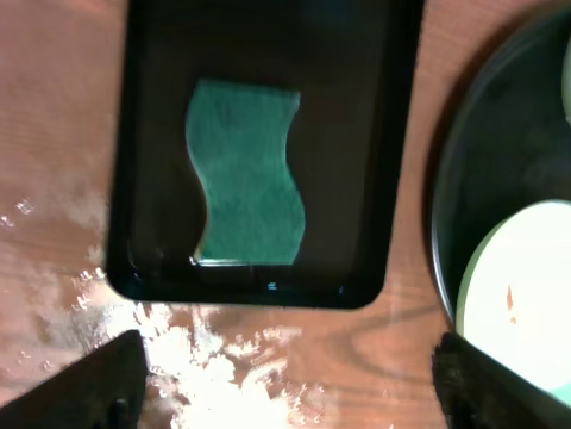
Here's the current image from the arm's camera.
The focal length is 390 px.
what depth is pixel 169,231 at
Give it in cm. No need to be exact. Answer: 27
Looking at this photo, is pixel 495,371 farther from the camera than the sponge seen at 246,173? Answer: no
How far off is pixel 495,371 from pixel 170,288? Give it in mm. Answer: 233
